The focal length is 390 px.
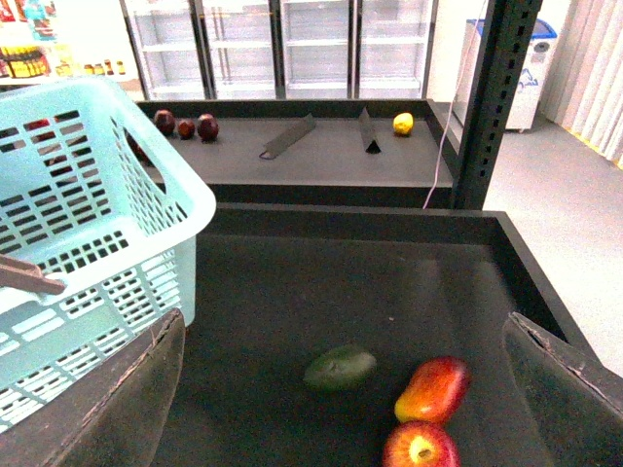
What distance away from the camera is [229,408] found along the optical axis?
504 millimetres

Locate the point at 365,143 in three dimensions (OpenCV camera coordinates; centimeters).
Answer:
(17.3, -30.5, 124.7)

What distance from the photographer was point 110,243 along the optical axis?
481mm

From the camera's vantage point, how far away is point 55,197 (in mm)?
457

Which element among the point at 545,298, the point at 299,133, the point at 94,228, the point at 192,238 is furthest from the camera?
the point at 299,133

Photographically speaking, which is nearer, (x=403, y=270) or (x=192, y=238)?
(x=192, y=238)

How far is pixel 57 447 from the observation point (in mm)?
58

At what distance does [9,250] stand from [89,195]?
109mm

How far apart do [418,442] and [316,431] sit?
132 mm

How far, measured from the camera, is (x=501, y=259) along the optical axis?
726 millimetres

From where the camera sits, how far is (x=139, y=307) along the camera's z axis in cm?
33.4

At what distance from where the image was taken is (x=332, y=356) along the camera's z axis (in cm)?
51.5

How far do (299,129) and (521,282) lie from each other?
918 millimetres

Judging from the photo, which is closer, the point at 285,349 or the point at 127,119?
the point at 127,119

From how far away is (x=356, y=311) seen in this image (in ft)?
2.125

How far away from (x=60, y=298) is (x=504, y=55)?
0.693 metres

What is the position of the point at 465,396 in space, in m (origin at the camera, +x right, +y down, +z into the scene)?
(0.204, 0.209, 0.509)
